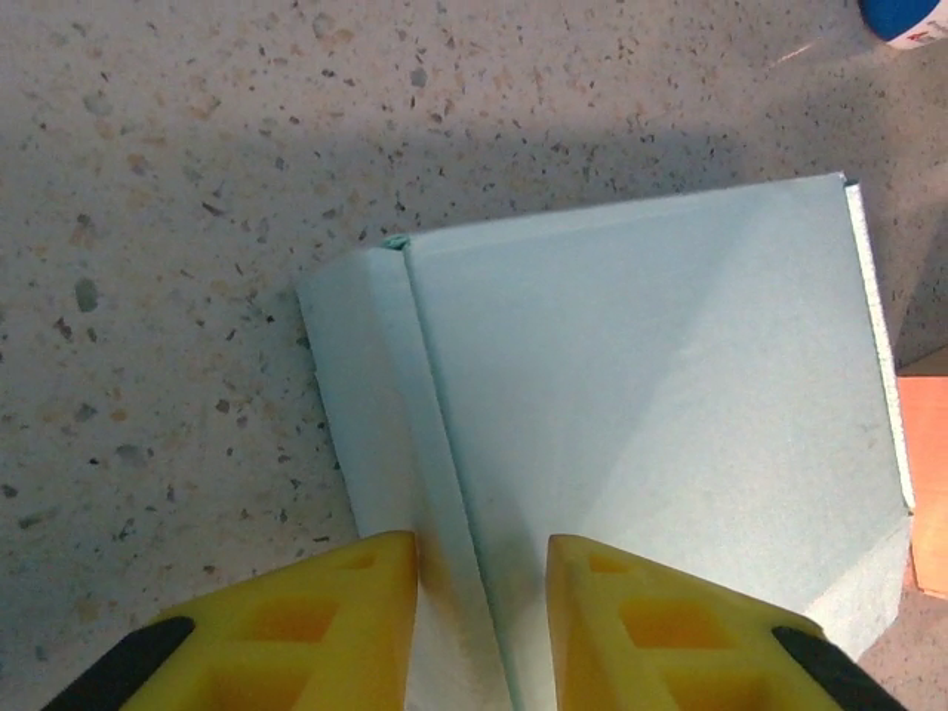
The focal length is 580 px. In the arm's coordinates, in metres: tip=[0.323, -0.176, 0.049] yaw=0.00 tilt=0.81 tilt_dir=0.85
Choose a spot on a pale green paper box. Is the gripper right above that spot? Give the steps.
Pale green paper box: pixel (637, 400)
Where the gripper would land: (481, 566)
Error right in the picture ~ 0.032 m
Error up in the picture ~ 0.027 m
Picture right, in the arm's axes = (cos(yaw), sin(yaw)) = (cos(0.00), sin(0.00)) = (1.000, 0.000)
Picture up, in the arm's axes = (-sin(yaw), cos(yaw)) = (0.000, 1.000)
Move = error right * picture right + error up * picture up = 0.032 * (1.000, 0.000) + 0.027 * (0.000, 1.000) = (0.032, 0.027) m
New position = tip + move = (0.323, -0.176) + (0.032, 0.027) = (0.355, -0.149) m
Distance to move = sqrt(0.032**2 + 0.027**2) = 0.042 m
Lined up (within 0.02 m)? 0.042 >= 0.02, so no
